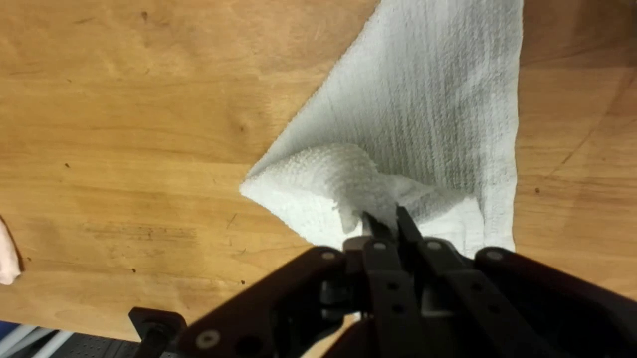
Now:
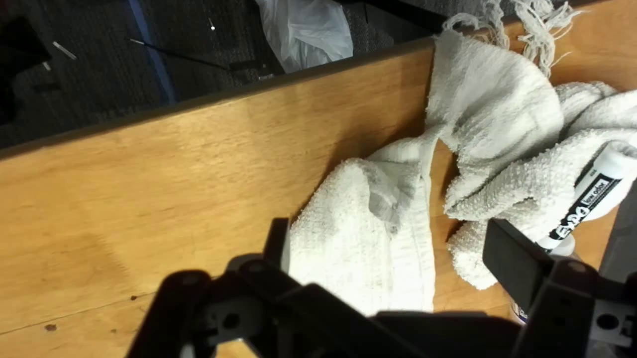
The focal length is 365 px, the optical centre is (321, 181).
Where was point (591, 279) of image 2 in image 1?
on the gripper
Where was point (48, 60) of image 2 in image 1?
out of view
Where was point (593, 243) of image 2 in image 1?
out of view
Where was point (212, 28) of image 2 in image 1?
out of view
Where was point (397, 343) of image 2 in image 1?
on the gripper
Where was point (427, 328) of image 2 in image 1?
on the gripper
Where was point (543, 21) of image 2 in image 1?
out of view
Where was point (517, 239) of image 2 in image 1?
on the gripper
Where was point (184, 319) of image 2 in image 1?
on the gripper
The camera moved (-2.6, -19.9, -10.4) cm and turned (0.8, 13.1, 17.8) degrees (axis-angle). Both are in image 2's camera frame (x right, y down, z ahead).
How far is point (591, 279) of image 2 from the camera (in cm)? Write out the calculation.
Match in image 1: it moves with the camera, so can't triangulate
Depth ≈ 11.1 cm
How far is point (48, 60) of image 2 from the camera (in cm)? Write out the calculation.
Match in image 1: out of view, so can't triangulate
Depth ≈ 99.8 cm
